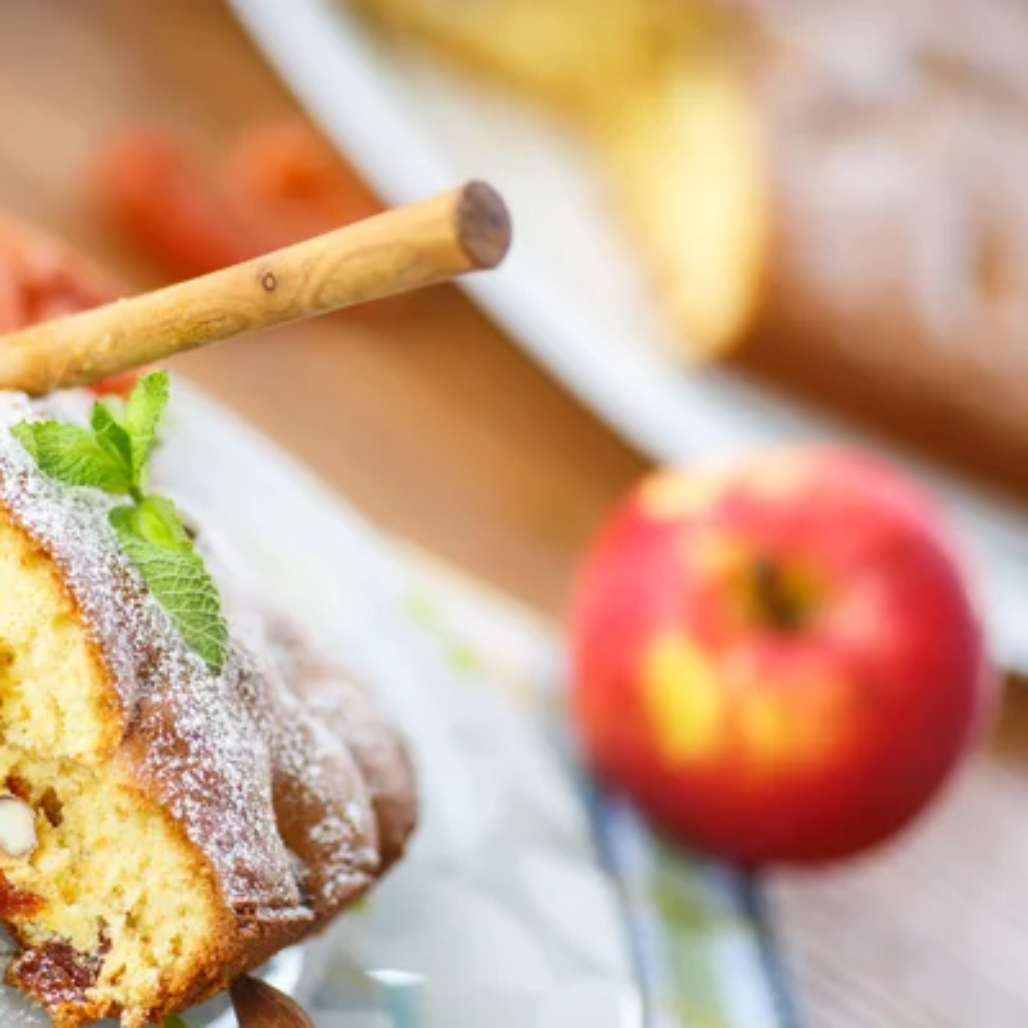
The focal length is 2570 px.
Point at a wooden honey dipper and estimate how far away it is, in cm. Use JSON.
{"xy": [93, 345], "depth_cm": 38.0}
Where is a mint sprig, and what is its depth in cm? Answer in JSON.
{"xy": [142, 512], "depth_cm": 38.1}
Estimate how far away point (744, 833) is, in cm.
54.4
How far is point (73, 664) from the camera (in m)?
0.362
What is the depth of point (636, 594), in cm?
55.1
